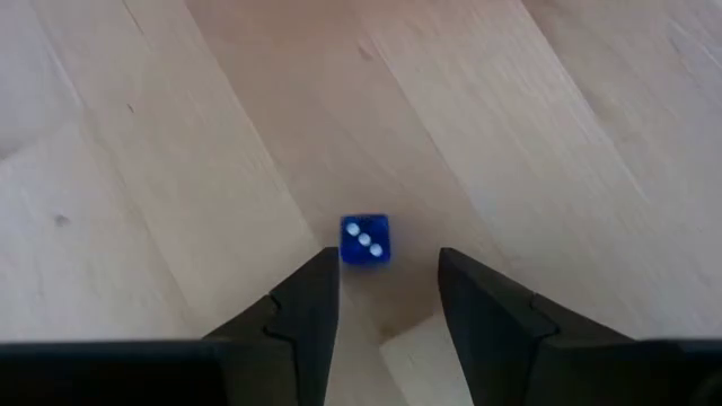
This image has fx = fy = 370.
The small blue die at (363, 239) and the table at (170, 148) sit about 3in from each other.
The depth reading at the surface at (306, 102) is 5in.
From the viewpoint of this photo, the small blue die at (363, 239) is 4in away.
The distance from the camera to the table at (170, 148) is 5in.
